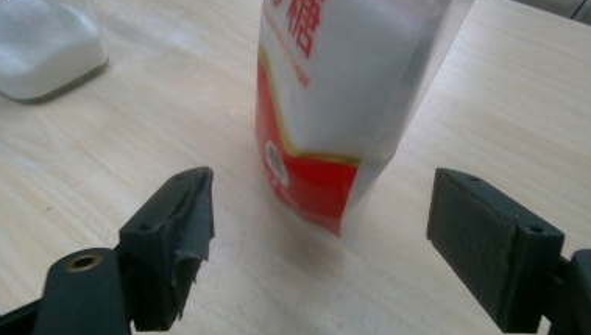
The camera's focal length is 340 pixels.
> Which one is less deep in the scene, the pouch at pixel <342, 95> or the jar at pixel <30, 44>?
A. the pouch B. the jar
A
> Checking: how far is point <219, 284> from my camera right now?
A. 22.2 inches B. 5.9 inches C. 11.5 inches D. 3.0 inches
B
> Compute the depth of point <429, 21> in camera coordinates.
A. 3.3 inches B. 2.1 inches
A
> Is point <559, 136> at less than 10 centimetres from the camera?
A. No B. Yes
A
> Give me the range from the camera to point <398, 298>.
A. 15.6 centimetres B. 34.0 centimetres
A
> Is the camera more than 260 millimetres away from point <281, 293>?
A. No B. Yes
A
